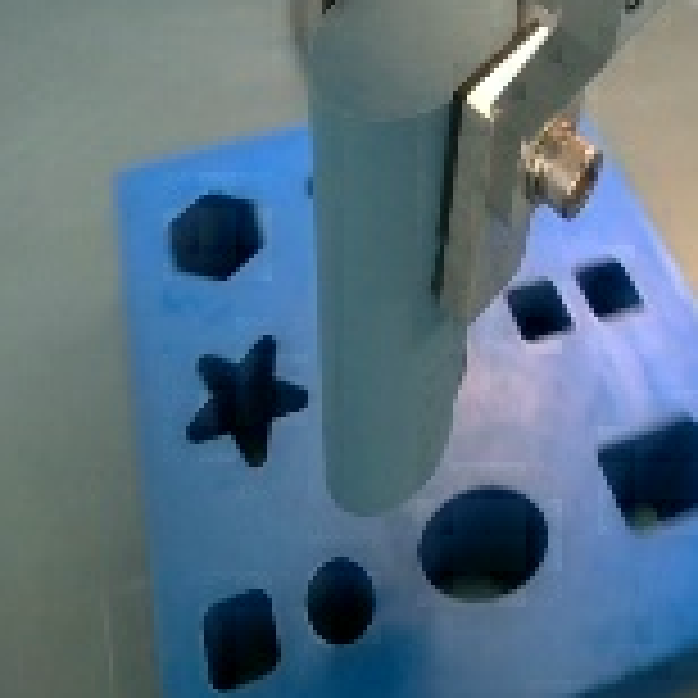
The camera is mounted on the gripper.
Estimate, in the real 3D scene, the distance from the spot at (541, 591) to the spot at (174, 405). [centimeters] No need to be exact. 14 cm
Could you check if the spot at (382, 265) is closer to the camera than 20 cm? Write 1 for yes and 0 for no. 1
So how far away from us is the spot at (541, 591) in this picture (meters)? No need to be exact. 0.23 m
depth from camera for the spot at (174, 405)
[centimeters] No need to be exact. 27 cm
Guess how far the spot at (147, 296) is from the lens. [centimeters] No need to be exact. 30 cm
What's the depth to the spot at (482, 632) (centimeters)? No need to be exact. 23 cm
